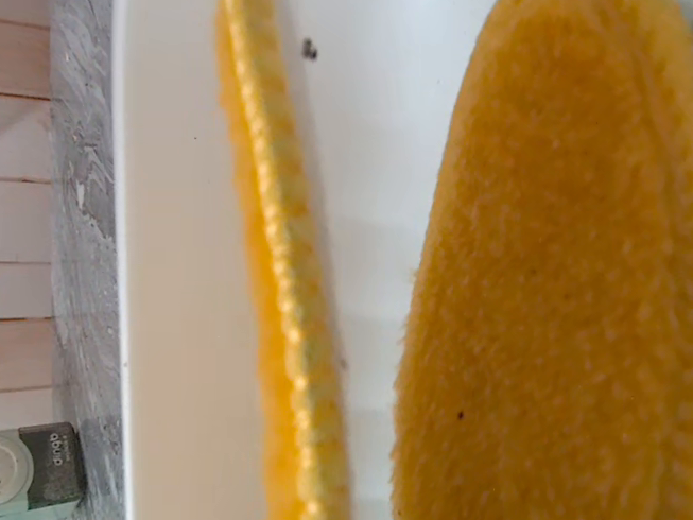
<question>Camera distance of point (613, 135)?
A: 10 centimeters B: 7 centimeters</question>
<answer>A</answer>
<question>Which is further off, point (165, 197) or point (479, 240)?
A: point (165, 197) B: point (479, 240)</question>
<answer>A</answer>
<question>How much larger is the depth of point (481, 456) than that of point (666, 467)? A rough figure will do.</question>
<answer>3 centimeters</answer>
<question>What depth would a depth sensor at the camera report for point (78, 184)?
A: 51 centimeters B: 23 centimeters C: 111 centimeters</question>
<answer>A</answer>
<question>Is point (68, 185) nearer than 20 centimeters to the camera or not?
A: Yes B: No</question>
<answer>B</answer>
